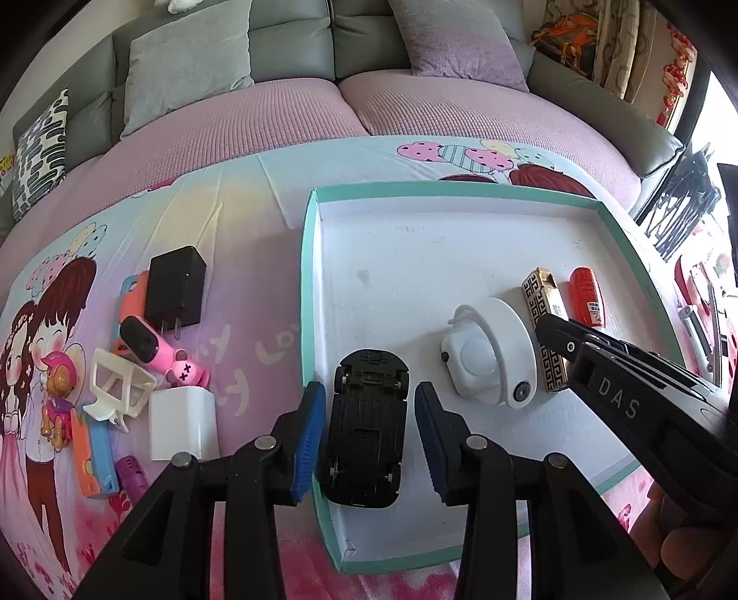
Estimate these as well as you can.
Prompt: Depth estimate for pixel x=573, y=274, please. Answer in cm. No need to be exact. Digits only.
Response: 17

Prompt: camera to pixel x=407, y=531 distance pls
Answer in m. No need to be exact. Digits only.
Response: 0.11

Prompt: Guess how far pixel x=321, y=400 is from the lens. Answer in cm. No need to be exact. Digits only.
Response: 11

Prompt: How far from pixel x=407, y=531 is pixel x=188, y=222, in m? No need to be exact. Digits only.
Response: 0.29

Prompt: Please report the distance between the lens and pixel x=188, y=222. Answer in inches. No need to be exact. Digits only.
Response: 9

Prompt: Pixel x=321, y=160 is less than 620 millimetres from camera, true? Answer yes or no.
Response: Yes

